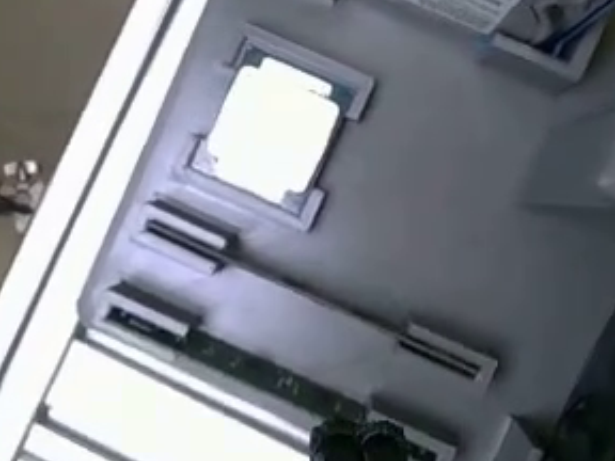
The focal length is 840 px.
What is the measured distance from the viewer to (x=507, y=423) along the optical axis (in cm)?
32.9

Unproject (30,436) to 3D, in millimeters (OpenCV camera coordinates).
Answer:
(-116, 86, 350)

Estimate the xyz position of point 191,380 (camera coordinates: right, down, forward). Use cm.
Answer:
(-4.8, 6.2, 34.8)

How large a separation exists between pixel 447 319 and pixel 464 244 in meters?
0.030

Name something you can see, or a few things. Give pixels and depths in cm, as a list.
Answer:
- grey parts tray [464,195]: 32.9 cm
- ram [250,366]: 32.3 cm
- square silver processor [274,122]: 31.8 cm

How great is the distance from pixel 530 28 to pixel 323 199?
10.1 cm

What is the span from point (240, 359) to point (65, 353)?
8.0 cm

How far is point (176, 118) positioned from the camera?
13.09 inches

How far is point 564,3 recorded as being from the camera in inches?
9.19

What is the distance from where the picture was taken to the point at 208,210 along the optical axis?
0.332m

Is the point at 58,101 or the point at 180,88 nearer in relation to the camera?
the point at 180,88

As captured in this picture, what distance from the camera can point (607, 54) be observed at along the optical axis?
32.8 centimetres

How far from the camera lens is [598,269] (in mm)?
327

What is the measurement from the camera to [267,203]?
12.71 inches

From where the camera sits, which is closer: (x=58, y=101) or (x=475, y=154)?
(x=475, y=154)

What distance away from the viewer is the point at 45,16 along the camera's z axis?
4.032 ft

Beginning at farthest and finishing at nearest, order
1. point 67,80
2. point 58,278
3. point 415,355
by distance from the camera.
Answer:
point 67,80 > point 58,278 > point 415,355
